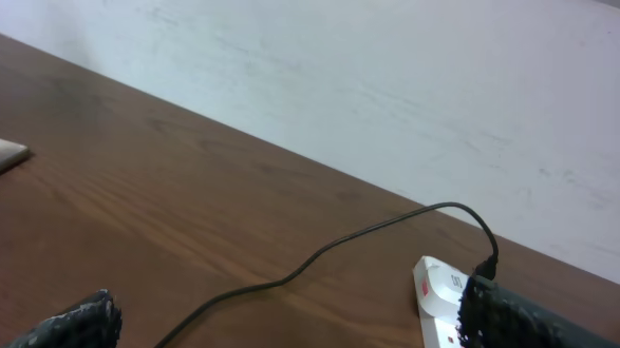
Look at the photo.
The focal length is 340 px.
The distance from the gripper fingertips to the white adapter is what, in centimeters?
29.2
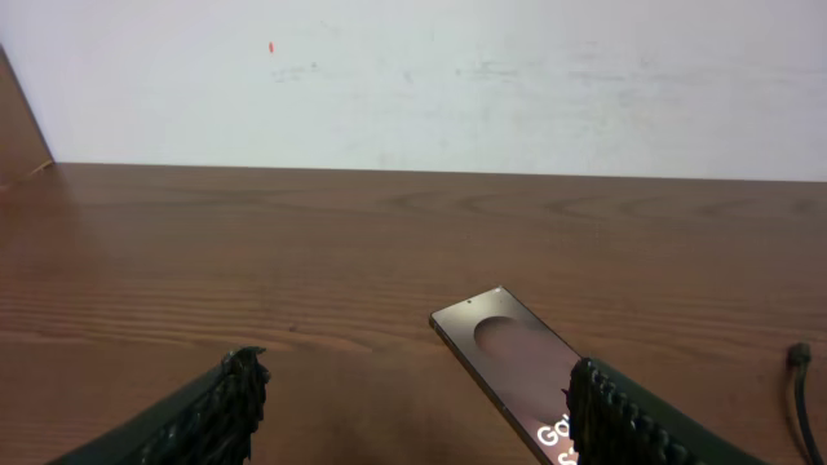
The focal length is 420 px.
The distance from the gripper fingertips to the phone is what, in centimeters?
23.2
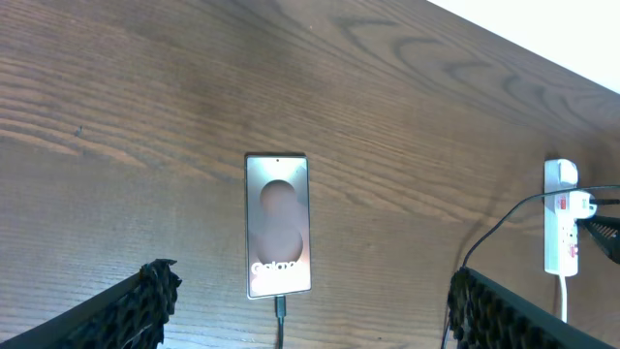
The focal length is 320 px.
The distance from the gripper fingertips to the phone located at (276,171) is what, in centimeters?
28.8
